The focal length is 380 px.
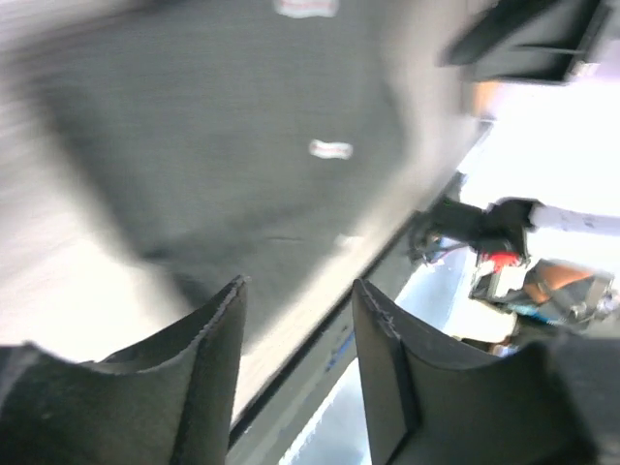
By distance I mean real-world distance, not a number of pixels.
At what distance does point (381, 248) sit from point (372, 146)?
0.150 m

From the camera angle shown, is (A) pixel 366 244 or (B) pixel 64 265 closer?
(B) pixel 64 265

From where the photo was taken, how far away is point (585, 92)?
682 millimetres

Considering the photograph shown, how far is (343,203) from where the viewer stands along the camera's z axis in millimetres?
382

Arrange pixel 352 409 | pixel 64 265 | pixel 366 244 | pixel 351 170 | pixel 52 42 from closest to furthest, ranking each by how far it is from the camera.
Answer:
pixel 52 42, pixel 64 265, pixel 351 170, pixel 366 244, pixel 352 409

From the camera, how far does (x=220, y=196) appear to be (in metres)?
0.250

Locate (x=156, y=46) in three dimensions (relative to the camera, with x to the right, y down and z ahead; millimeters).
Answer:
(-77, -94, 189)

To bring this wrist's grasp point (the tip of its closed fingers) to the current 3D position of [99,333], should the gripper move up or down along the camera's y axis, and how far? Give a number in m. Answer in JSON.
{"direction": "down", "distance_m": 0.036}

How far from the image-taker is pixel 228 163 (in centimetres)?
24.8

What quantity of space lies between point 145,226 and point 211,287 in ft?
0.238

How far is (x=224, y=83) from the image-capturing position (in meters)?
0.227

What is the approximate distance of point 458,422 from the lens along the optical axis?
0.056 metres

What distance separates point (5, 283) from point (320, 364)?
13.53 inches

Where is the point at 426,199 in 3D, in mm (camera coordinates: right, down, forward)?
(179, -55, 587)

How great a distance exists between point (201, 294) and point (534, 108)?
76.7 cm

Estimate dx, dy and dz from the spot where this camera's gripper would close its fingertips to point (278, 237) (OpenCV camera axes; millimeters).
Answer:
(-23, -16, 164)

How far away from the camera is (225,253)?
0.882 ft

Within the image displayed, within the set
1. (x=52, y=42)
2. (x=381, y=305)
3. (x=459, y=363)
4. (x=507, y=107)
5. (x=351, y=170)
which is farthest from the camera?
(x=507, y=107)

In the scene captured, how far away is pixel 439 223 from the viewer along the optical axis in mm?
613

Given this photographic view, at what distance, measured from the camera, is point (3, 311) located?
16.7cm

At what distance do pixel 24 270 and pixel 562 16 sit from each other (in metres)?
0.366

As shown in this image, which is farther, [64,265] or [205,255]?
[205,255]

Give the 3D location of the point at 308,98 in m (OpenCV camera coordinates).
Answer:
(-0.002, -0.105, 0.293)

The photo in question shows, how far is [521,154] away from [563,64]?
59.1cm

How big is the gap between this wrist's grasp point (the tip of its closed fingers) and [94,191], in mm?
115

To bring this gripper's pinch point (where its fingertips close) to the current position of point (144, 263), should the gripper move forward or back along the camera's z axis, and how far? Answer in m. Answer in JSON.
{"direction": "forward", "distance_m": 0.070}
